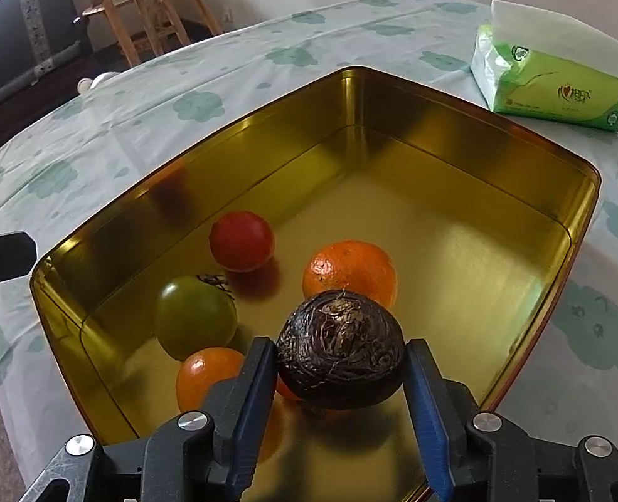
[INFO] the spot at column 315, row 470 z-depth (cm): 13.3
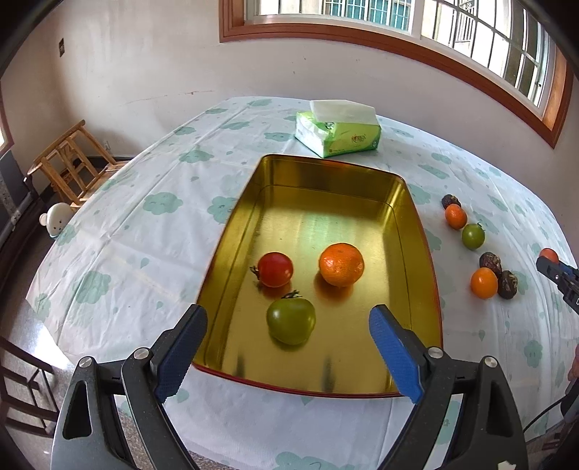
[INFO] the spot at column 339, row 90 z-depth (cm): 67.3
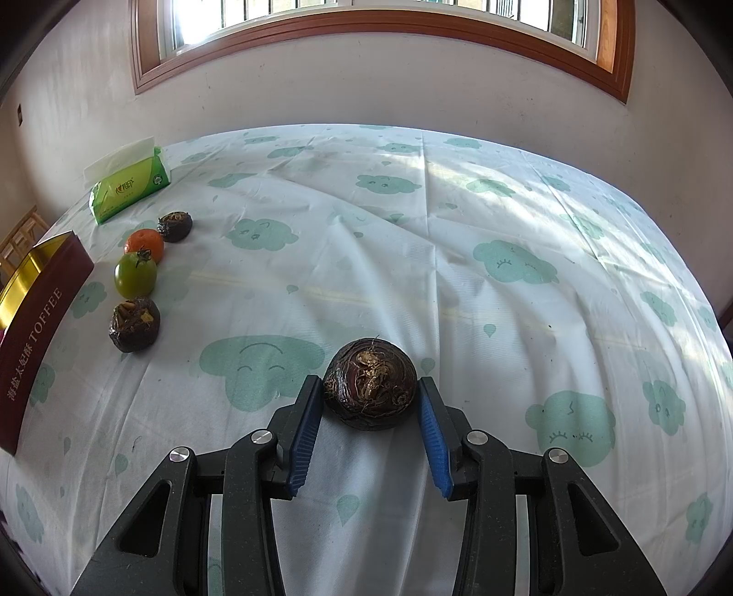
[INFO] the spot at column 187, row 221 z-depth (cm): 20.9
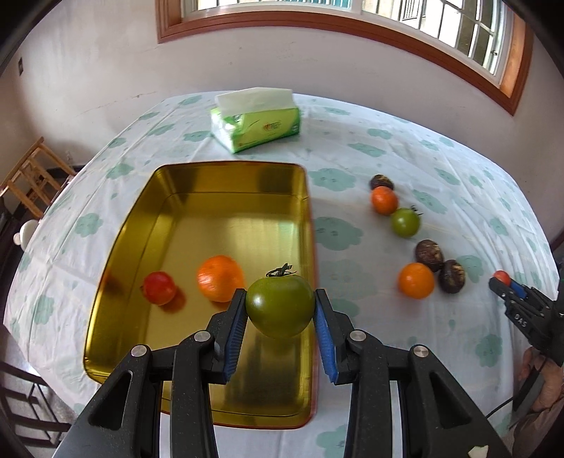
[INFO] the spot at column 140, row 373 z-depth (cm): 5.1
